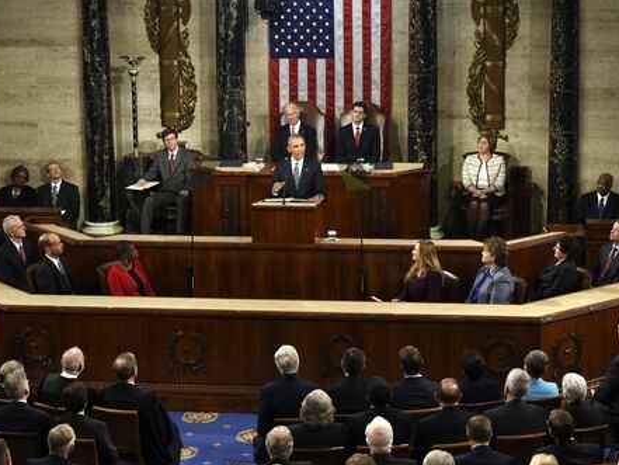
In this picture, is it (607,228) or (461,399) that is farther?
(607,228)

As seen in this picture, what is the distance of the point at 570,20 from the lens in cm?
1703

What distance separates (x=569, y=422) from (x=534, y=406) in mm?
710

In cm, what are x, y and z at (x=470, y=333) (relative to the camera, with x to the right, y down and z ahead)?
(135, 84, 1123)

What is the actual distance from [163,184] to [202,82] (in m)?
2.16

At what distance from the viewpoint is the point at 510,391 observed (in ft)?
29.6

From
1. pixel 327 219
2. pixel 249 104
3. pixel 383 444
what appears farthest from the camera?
pixel 249 104

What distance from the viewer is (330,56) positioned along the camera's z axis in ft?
58.5

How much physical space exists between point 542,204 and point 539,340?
263 inches

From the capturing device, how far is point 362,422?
28.6 feet

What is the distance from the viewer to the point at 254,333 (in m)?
11.5

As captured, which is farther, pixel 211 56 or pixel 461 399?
pixel 211 56

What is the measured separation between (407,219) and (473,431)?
7.94m

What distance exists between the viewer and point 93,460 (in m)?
8.42

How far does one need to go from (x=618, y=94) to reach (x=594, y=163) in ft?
3.03

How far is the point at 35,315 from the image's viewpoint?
1177 cm

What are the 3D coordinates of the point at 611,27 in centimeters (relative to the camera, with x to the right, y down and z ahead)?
(383, -260, 1706)

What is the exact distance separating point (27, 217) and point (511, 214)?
5956 mm

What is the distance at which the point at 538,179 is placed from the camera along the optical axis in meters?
17.7

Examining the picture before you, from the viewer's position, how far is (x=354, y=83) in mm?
17891

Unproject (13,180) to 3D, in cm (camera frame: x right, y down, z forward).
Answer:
(-388, -68, 1762)

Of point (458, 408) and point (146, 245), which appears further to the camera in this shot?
point (146, 245)

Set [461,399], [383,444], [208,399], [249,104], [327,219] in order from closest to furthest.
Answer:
[383,444] → [461,399] → [208,399] → [327,219] → [249,104]
